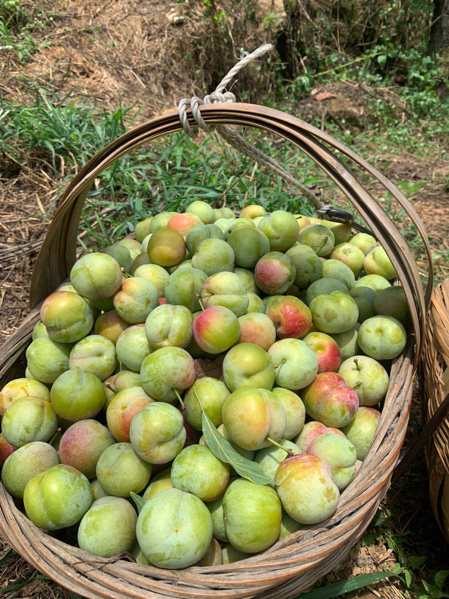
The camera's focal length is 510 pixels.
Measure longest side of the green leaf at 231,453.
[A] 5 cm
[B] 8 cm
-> B
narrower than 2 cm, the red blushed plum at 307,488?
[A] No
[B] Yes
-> A
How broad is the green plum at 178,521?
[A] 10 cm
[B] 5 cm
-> B
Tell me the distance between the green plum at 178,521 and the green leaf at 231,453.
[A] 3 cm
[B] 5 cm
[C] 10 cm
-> B
